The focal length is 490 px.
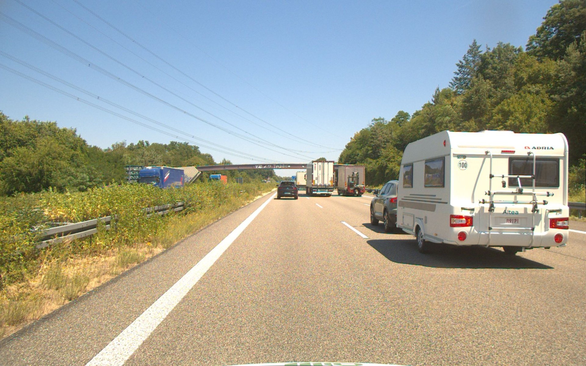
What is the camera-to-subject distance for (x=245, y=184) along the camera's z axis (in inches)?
1948

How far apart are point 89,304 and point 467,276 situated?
591 centimetres

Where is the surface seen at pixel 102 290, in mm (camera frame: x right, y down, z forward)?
(-2760, 1488, 6966)

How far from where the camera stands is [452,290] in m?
7.17

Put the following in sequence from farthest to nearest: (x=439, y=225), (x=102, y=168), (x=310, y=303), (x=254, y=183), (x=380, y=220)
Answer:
(x=102, y=168) → (x=254, y=183) → (x=380, y=220) → (x=439, y=225) → (x=310, y=303)

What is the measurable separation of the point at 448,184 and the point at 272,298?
4452mm

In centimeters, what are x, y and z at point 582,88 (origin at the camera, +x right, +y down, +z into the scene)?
(1944, -594, 3363)

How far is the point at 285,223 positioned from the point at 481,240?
11431 mm

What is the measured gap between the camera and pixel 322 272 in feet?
28.1

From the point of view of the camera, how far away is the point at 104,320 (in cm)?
547

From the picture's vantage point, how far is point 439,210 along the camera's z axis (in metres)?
9.87

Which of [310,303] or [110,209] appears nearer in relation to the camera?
[310,303]

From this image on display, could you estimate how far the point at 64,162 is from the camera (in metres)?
65.9

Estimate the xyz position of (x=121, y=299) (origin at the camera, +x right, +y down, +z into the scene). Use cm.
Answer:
(-233, 150, 648)

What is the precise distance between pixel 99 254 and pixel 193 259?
1914 millimetres

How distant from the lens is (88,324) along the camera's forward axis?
532 cm

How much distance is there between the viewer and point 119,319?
5.51m

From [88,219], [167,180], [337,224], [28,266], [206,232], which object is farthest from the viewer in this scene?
[167,180]

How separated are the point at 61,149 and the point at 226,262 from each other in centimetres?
6356

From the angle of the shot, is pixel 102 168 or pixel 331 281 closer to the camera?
pixel 331 281

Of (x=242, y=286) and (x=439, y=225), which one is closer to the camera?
(x=242, y=286)

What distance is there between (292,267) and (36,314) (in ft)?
14.9

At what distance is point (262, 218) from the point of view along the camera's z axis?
2147cm
